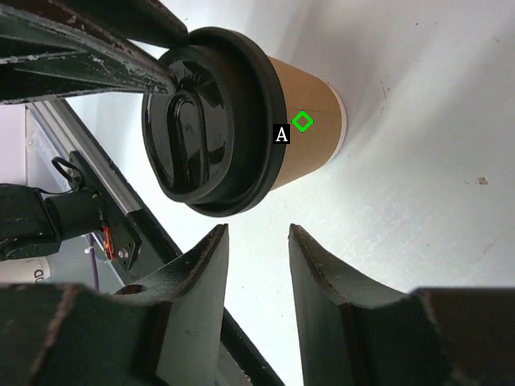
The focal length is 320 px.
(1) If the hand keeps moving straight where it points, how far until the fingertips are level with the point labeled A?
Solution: 3.5 cm.
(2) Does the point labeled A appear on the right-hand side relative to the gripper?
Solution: Yes.
